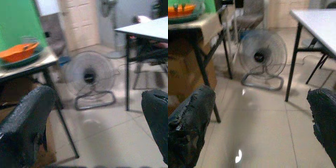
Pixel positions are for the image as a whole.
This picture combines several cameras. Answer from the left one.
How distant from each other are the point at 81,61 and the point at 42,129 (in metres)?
1.129

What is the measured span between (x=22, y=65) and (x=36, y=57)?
82 millimetres

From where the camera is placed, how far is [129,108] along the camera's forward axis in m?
1.227

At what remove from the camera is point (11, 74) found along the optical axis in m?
0.555

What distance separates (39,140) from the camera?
7.3 centimetres

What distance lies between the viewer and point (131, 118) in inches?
44.47

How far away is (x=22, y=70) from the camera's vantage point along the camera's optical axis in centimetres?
57.1

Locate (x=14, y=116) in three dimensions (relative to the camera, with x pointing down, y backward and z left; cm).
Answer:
(1.4, -6.3, 3.1)

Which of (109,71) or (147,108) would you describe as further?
(109,71)

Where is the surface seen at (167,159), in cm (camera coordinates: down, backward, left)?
(3.9, -7.3, -4.3)

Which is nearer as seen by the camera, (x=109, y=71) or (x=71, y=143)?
(x=71, y=143)

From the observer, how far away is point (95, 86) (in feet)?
4.138

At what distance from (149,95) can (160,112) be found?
0.040 ft

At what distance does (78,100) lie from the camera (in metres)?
1.458

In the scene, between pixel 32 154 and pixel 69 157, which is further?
pixel 69 157

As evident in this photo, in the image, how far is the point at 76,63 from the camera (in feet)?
3.903

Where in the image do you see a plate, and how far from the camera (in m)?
(24, 60), 0.609 m

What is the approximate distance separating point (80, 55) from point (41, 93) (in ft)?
3.653
